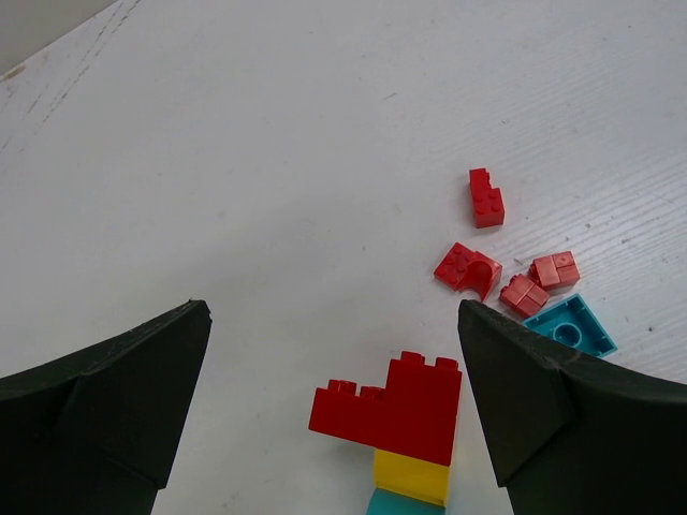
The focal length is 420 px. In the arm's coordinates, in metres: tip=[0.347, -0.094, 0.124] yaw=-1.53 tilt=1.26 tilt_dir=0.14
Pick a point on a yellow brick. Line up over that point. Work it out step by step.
Yellow brick: pixel (421, 480)
Where the gripper would land: (393, 351)
Offset right in the picture ≈ 0.020 m
Offset up in the picture ≈ -0.062 m
Picture right, in the arm's axes = (cos(yaw), sin(yaw)) = (cos(-1.53), sin(-1.53)) = (0.041, -0.999)
Picture up, in the arm's axes = (-sin(yaw), cos(yaw)) = (0.999, 0.041)
Move = offset right × picture right + offset up × picture up = 0.020 × (0.041, -0.999) + (-0.062) × (0.999, 0.041) = (-0.061, -0.023) m
Target = tip + move = (0.347, -0.094) + (-0.061, -0.023) = (0.286, -0.117) m
Length of the move = √((-0.061)² + (-0.023)²) = 0.065 m
Already lined up (within 0.02 m)? 0.065 ≥ 0.02, so no
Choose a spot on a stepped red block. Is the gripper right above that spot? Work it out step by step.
Stepped red block: pixel (406, 418)
Where the gripper would land: (393, 351)
Offset right in the picture ≈ 0.016 m
Offset up in the picture ≈ -0.038 m
Picture right, in the arm's axes = (cos(yaw), sin(yaw)) = (cos(-1.53), sin(-1.53)) = (0.041, -0.999)
Picture up, in the arm's axes = (-sin(yaw), cos(yaw)) = (0.999, 0.041)
Move = offset right × picture right + offset up × picture up = 0.016 × (0.041, -0.999) + (-0.038) × (0.999, 0.041) = (-0.037, -0.018) m
Target = tip + move = (0.347, -0.094) + (-0.037, -0.018) = (0.310, -0.112) m
Length of the move = √((-0.037)² + (-0.018)²) = 0.041 m
Lined up (within 0.02 m)? 0.041 ≥ 0.02, so no
